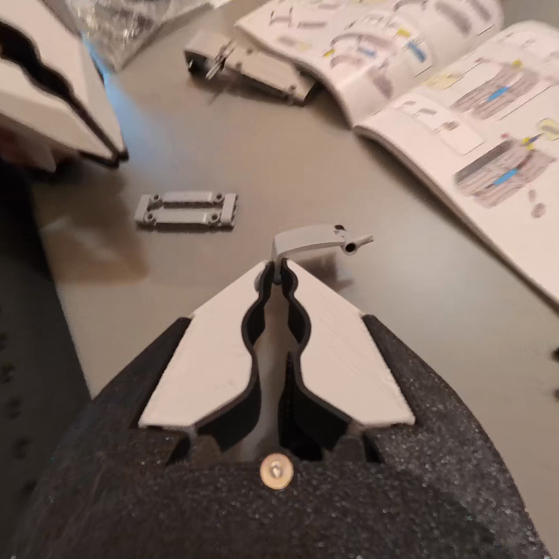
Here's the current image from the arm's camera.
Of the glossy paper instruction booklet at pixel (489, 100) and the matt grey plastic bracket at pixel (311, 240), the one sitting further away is the glossy paper instruction booklet.
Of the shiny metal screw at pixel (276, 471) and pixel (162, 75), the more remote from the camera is pixel (162, 75).
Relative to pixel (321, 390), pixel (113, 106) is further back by 19.5 cm.
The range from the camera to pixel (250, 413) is 7.1 cm.
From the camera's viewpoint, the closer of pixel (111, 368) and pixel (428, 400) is pixel (428, 400).
